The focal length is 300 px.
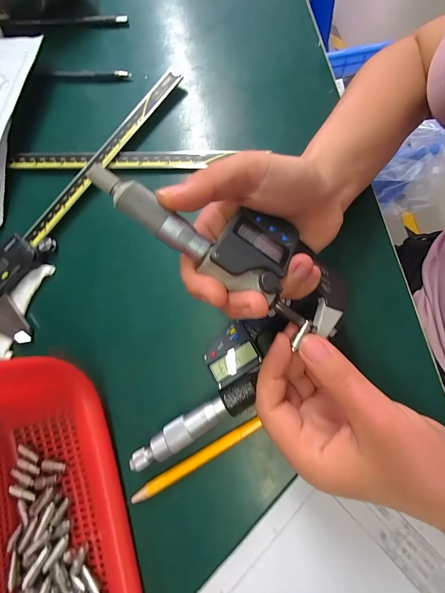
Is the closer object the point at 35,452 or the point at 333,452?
the point at 333,452

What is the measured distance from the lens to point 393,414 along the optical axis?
0.474 ft

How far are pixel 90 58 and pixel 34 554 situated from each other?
0.435 meters

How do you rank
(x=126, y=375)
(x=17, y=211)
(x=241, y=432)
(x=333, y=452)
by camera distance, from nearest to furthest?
(x=333, y=452)
(x=241, y=432)
(x=126, y=375)
(x=17, y=211)

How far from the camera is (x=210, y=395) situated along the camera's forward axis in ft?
0.759

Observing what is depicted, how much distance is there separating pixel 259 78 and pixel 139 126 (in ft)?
0.436

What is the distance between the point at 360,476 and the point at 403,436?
29 mm

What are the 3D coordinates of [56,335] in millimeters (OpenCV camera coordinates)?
(-135, 27, 266)

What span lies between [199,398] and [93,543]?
0.376ft

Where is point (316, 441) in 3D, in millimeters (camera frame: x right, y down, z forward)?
(50, 72, 164)

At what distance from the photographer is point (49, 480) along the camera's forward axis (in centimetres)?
24.0

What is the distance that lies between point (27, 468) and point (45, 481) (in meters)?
0.017

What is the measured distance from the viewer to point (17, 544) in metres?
0.235

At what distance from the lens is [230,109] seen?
27.4 centimetres

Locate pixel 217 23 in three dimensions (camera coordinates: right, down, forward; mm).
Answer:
(-5, -300, 284)

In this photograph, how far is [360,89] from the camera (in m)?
0.213

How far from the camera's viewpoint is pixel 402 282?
25.2 cm

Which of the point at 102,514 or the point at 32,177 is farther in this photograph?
the point at 32,177

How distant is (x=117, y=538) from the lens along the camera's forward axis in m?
0.236

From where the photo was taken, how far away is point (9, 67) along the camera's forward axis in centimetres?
27.4

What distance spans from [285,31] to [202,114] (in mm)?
134

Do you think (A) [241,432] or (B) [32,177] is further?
(B) [32,177]

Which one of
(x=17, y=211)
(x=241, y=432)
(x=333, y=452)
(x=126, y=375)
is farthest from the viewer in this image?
(x=17, y=211)
